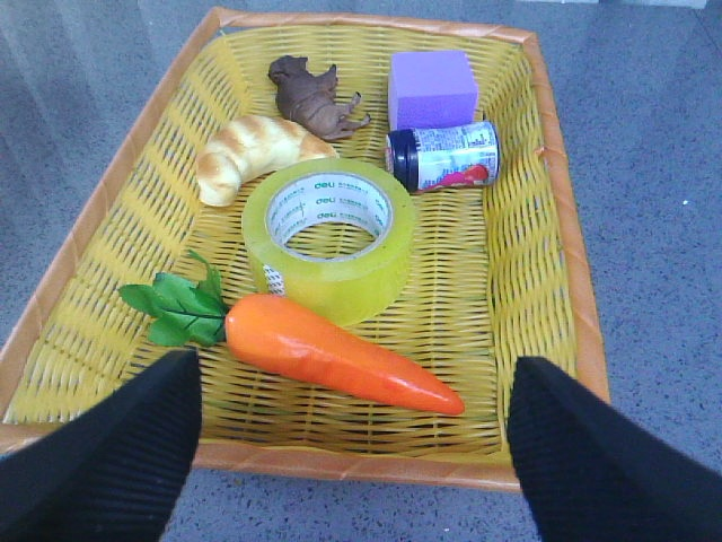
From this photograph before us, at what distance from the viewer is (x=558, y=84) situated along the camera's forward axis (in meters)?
0.525

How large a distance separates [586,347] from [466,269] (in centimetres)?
11.9

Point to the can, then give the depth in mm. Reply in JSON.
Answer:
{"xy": [442, 156], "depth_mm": 397}

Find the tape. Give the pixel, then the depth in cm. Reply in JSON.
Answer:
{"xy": [327, 237], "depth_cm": 40.2}

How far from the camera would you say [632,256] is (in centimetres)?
39.8

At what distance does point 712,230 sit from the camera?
41.4 centimetres

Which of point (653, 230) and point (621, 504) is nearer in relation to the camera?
point (621, 504)

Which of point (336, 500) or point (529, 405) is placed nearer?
point (529, 405)

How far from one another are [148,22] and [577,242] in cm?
49.8

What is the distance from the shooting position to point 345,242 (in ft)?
1.315

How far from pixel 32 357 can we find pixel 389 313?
0.200 meters

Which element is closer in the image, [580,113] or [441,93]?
[441,93]

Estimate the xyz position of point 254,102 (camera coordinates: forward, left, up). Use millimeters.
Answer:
(466, 86, 130)

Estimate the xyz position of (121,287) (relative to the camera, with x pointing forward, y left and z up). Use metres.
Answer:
(0.308, 0.130, -0.016)

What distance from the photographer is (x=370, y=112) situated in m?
0.473

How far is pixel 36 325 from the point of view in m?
0.281

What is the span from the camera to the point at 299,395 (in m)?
0.320

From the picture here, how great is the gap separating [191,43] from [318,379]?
11.50 inches

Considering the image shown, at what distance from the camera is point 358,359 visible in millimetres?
304
